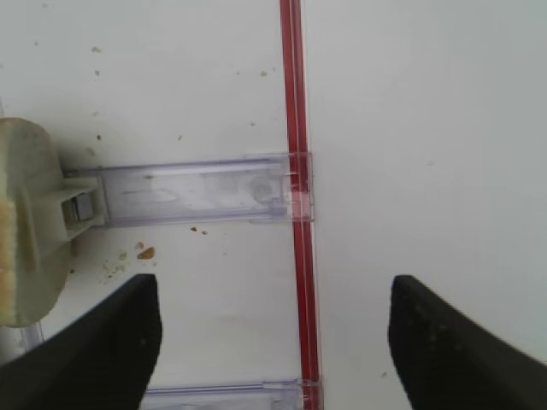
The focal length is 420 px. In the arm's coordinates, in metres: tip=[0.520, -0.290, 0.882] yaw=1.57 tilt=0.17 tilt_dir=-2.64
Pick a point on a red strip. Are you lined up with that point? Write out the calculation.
Red strip: pixel (291, 14)
Where the gripper would land: (290, 203)
Offset right in the picture ~ -0.002 m
Offset up in the picture ~ 0.098 m
Picture right, in the arm's axes = (cos(yaw), sin(yaw)) = (cos(1.57), sin(1.57)) = (0.001, 1.000)
Picture up, in the arm's axes = (-sin(yaw), cos(yaw)) = (-1.000, 0.001)
Move = offset right * picture right + offset up * picture up = -0.002 * (0.001, 1.000) + 0.098 * (-1.000, 0.001) = (-0.098, -0.002) m
Goal = tip + move = (0.520, -0.290) + (-0.098, -0.002) = (0.422, -0.292) m
Length of the move = sqrt((-0.098)**2 + (-0.002)**2) = 0.098 m
Lined up (within 0.02 m)? 0.098 >= 0.02, so no
